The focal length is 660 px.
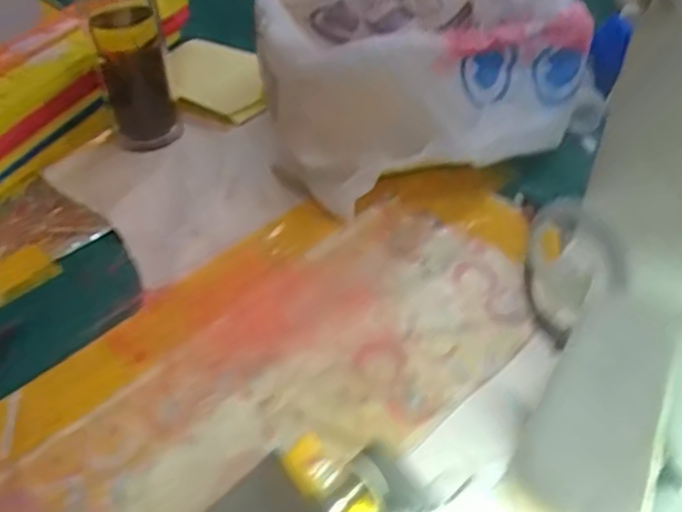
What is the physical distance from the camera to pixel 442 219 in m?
0.541

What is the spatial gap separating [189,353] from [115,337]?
57 millimetres

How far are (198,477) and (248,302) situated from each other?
135 millimetres

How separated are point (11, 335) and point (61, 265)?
0.072 m

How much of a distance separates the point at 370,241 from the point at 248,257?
98 mm

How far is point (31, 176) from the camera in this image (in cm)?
61.2

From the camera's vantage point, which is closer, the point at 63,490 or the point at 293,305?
the point at 63,490

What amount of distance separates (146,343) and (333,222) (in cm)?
17.5

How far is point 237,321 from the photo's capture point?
468 millimetres

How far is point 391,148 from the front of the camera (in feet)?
1.667

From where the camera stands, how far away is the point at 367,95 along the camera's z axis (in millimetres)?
481

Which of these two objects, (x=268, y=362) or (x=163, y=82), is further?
(x=163, y=82)

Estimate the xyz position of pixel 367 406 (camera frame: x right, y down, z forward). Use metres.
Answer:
(0.016, 0.093, 0.413)

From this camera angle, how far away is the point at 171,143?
2.147 feet

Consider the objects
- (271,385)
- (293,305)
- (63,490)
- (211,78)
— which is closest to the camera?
(63,490)

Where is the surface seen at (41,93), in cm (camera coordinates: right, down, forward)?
(-27.2, -14.8, 58.4)

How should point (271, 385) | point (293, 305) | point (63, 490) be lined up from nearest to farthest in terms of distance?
point (63, 490) < point (271, 385) < point (293, 305)

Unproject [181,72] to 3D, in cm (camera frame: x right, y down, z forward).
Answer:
(-17.9, -20.7, 72.6)

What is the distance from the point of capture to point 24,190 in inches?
23.79

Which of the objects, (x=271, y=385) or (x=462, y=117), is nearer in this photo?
(x=271, y=385)

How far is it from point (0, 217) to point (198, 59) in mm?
290

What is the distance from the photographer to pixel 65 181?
0.614m

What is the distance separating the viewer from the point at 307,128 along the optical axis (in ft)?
1.668
